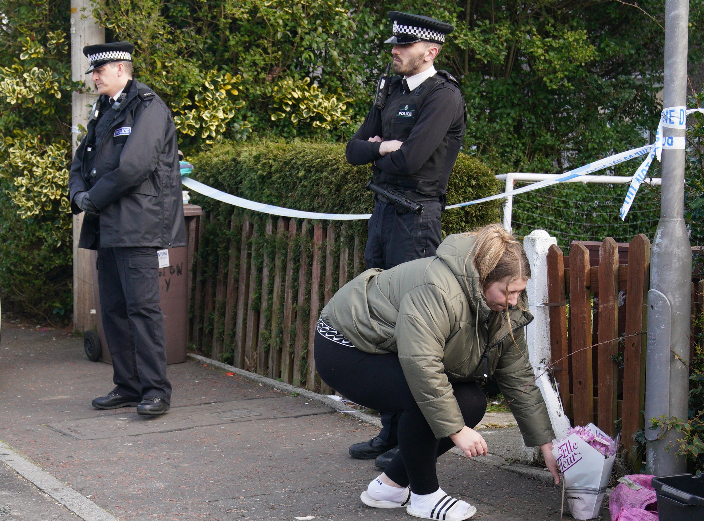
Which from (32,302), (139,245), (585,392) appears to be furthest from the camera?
(32,302)

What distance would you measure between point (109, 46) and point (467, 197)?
242cm

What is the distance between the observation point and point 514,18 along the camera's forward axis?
11.0 metres

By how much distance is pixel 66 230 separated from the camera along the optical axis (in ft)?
28.4

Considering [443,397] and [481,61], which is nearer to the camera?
[443,397]

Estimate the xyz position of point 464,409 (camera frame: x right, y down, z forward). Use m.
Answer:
(0.47, 0.62, 3.65)

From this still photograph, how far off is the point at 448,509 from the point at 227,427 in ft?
6.43

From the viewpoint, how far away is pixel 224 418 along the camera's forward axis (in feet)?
18.1

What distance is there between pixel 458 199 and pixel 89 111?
11.9 ft

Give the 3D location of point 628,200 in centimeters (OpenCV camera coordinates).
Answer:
(128, -28, 405)

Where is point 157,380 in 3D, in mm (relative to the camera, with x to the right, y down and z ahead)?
(-1203, 740, 5502)

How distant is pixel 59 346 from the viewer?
7916 mm

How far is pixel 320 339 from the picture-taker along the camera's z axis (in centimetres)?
383

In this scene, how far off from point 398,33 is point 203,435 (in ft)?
8.28

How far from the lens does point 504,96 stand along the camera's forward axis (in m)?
11.3

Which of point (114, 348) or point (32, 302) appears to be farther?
point (32, 302)

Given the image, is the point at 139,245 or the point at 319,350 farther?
the point at 139,245

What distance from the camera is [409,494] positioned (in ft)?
13.0

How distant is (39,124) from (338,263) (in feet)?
13.6

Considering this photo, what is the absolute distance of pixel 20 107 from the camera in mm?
8323

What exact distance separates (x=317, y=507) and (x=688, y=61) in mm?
9507

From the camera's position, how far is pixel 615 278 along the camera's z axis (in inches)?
159

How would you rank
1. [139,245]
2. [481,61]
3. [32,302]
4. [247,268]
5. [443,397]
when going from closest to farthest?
[443,397], [139,245], [247,268], [32,302], [481,61]
